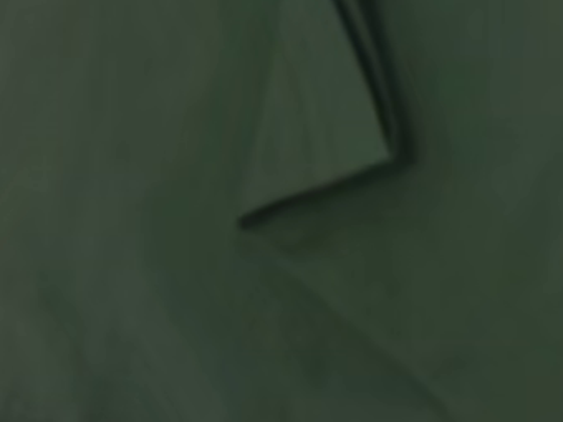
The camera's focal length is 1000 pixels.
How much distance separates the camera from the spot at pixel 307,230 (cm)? The spot at pixel 307,230 sits about 23.8 cm away.
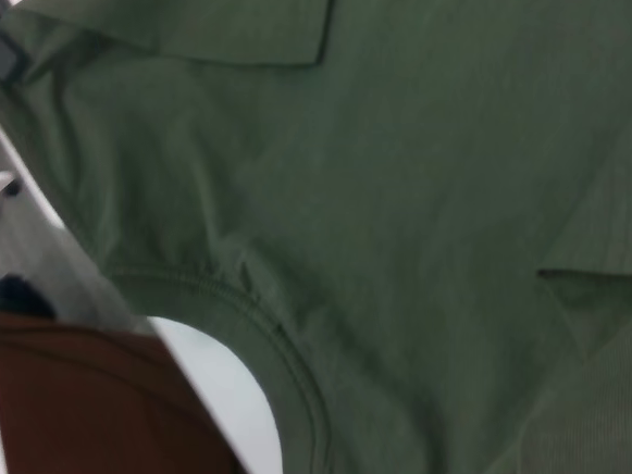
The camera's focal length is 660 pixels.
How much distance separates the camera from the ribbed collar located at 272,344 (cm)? The ribbed collar located at 272,344 sits about 29.8 cm away.
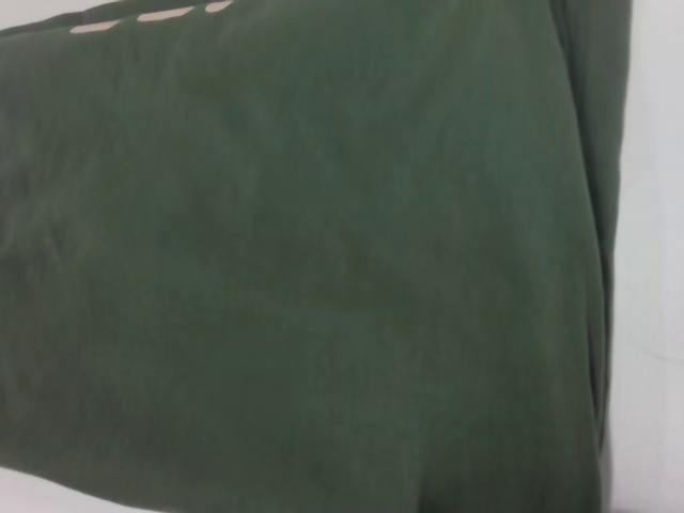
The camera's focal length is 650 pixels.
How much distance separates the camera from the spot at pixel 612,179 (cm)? The spot at pixel 612,179 sits about 22.2 cm away.
